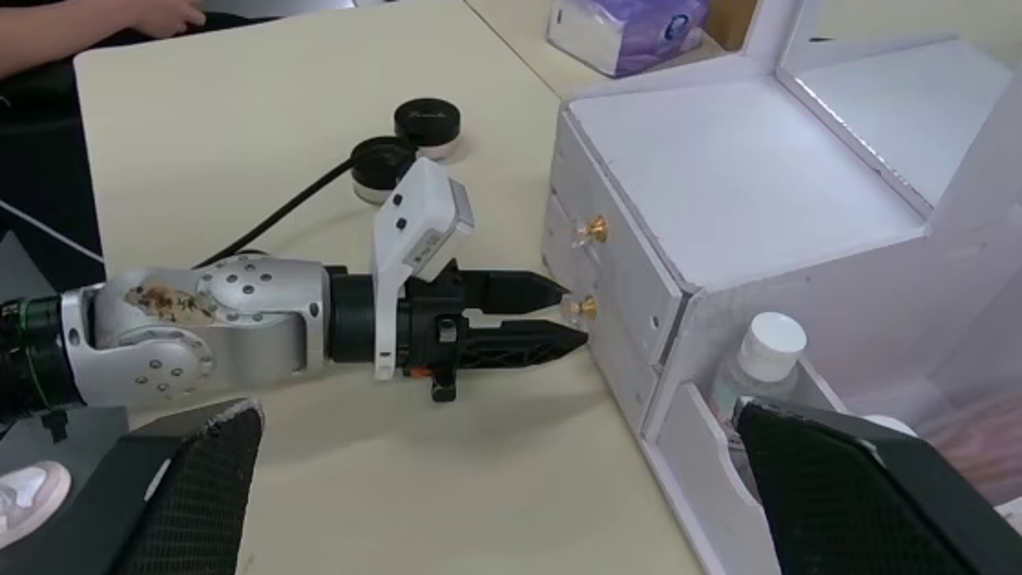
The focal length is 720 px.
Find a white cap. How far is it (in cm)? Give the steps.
Position in the image: (776, 340)
Edges: (757, 378), (788, 316)
Apparent size = sqrt((788 - 757)^2 + (378 - 316)^2) = 69 px
Physical size: about 2.8 cm
Distance from the camera = focal length * physical size / apparent size = 720 * 2.8 / 69 = 29.2 cm
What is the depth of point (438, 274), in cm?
35.4
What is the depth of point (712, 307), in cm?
29.7
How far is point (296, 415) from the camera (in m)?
0.391
